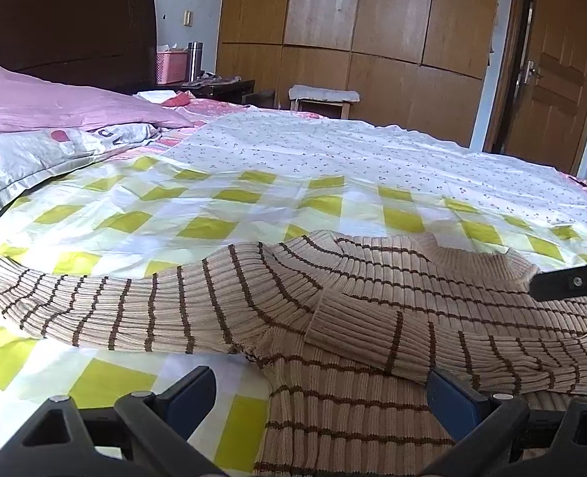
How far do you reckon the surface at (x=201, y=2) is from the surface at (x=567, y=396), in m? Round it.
2.36m

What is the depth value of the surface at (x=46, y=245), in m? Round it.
0.35m

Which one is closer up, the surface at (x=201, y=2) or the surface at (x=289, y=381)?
the surface at (x=289, y=381)

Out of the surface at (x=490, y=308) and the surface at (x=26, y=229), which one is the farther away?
the surface at (x=26, y=229)

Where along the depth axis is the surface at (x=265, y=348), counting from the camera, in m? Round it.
0.24m

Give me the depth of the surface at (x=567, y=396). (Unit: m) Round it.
0.22m

